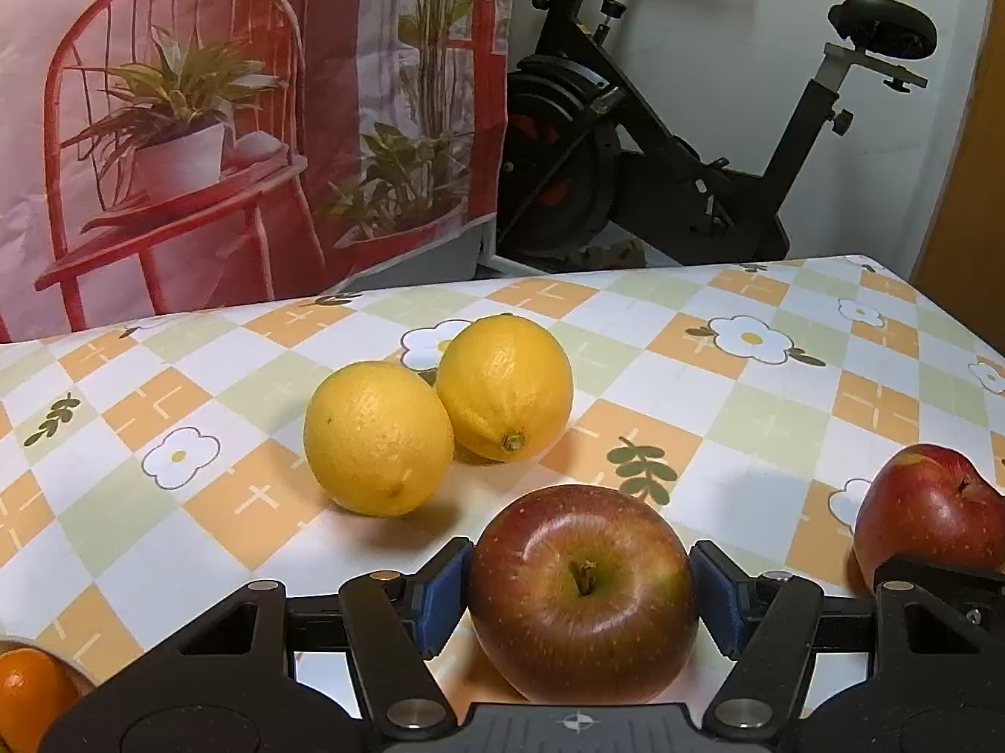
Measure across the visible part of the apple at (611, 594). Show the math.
True size ~ 5.3 cm
Edge pixels: (467, 594), (693, 594)
Apparent size = 693 - 467 = 226 px
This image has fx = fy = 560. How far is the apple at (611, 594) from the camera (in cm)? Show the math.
Distance = focal length * true size / apparent size = 560 * 5.3 / 226 = 13.1 cm
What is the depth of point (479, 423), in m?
0.203
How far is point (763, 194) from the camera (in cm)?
101.0
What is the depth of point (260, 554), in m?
0.183
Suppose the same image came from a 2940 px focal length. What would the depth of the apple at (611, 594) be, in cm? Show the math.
Distance = focal length * true size / apparent size = 2940 * 5.3 / 226 = 68.9 cm
